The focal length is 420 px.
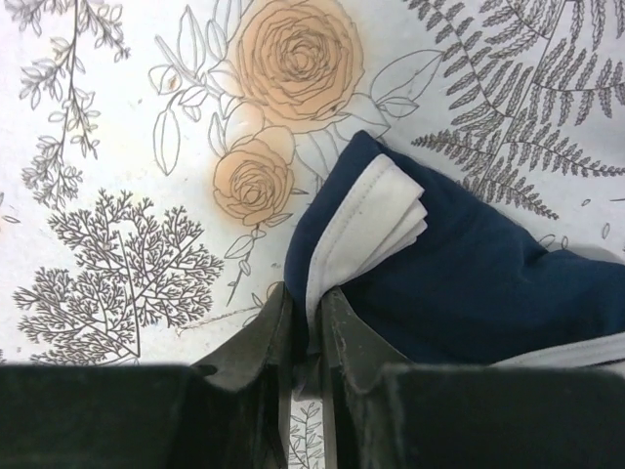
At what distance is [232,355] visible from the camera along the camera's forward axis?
8.3cm

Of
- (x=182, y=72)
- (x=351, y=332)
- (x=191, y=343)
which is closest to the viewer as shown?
(x=351, y=332)

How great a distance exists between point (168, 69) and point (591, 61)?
0.134 metres

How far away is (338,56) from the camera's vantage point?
13.0 centimetres

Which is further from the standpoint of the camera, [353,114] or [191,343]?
[191,343]

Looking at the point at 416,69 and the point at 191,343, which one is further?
the point at 191,343

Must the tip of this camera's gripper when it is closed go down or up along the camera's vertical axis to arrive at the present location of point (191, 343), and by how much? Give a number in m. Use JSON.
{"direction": "down", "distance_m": 0.021}

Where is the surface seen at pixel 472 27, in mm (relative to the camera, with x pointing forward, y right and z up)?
(130, 49, 64)

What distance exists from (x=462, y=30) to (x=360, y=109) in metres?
0.039

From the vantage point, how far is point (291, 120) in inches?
5.33

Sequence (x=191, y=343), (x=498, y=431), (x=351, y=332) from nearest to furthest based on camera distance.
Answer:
(x=498, y=431), (x=351, y=332), (x=191, y=343)

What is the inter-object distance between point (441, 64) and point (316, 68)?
39mm

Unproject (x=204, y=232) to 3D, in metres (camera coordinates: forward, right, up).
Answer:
(0.145, -0.037, 0.001)

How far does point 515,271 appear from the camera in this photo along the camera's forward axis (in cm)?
14.6

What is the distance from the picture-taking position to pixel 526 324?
5.93 inches

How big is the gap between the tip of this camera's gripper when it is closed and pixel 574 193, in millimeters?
101

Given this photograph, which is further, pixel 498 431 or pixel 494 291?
pixel 494 291

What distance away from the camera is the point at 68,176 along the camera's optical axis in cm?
13.6

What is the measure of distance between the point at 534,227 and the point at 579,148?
0.099 feet

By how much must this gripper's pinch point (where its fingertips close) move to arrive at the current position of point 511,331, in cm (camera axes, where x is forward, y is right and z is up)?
(0.2, 7.3, -1.5)

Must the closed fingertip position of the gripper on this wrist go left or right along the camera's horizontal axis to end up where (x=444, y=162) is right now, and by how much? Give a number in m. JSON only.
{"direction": "right", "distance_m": 0.046}

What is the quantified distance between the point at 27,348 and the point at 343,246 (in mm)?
123

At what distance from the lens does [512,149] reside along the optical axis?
14.3 centimetres

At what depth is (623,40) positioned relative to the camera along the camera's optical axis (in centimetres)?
13.4

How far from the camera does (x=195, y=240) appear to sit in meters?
0.146

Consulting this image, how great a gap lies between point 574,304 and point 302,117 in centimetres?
11.6

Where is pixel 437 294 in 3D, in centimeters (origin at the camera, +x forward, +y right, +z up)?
(14.6, 4.3, -2.1)
